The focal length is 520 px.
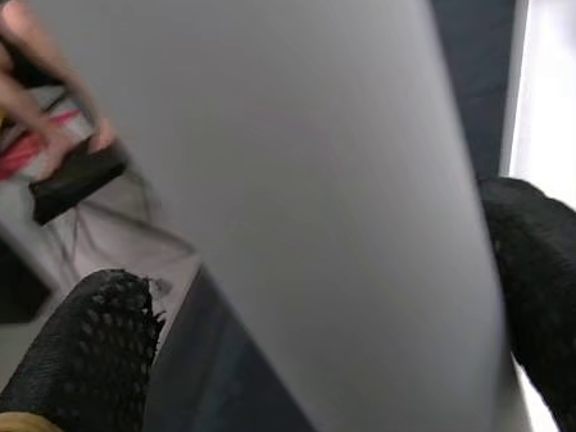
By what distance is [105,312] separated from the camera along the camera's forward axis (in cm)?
7.9

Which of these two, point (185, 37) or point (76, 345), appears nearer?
point (185, 37)

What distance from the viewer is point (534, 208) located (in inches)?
3.12

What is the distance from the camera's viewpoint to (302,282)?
0.059 metres

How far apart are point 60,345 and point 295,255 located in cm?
3.8

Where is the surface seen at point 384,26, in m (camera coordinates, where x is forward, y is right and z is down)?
(0.053, 0.009, -0.019)

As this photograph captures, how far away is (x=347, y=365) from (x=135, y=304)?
0.133ft

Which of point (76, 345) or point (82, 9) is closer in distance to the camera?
point (82, 9)

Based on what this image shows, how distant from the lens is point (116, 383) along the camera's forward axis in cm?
7.5

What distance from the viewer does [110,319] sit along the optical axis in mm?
80

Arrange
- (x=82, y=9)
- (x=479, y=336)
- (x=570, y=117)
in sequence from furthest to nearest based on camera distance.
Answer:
(x=570, y=117), (x=479, y=336), (x=82, y=9)

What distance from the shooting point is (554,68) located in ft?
1.493

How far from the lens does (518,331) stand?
2.88 inches

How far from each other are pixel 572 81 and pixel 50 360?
473 mm

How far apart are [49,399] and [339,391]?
37 millimetres

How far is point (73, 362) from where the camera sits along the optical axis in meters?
0.069

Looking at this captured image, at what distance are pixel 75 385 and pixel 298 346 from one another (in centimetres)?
3.1

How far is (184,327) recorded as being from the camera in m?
0.322

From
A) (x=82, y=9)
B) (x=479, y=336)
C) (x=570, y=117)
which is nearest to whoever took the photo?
(x=82, y=9)

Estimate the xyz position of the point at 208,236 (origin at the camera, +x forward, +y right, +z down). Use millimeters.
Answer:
(58, -9, 2)

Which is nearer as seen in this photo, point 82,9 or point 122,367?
point 82,9

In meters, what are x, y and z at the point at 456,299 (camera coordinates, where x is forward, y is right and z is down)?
(0.064, 0.020, 0.010)
